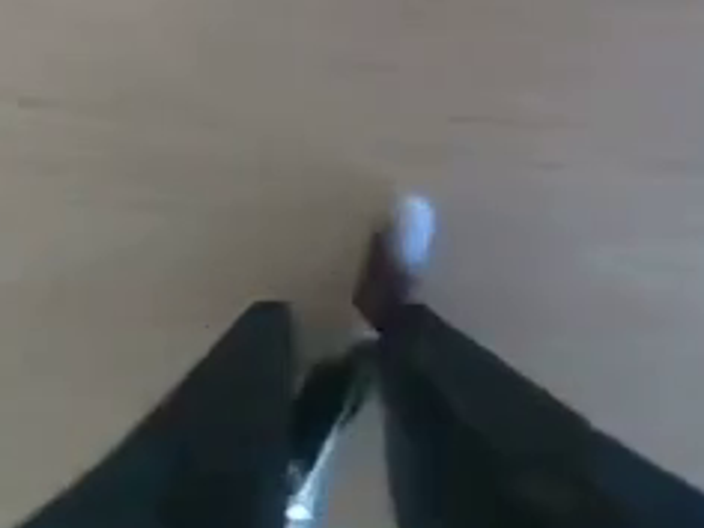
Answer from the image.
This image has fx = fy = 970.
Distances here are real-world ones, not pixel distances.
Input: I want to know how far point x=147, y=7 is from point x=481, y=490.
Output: Close to 5.6 centimetres.
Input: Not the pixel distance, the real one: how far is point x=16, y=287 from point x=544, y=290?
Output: Best guess: 5.5 centimetres.
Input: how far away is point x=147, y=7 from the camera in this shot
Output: The depth is 9.5 centimetres.
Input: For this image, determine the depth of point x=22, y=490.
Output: I'd say 10.3 centimetres.
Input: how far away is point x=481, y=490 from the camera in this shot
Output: Its depth is about 7.6 centimetres.
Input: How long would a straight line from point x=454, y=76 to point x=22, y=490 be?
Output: Somewhere around 6.4 centimetres.
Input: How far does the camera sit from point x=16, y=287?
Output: Around 9.9 centimetres.
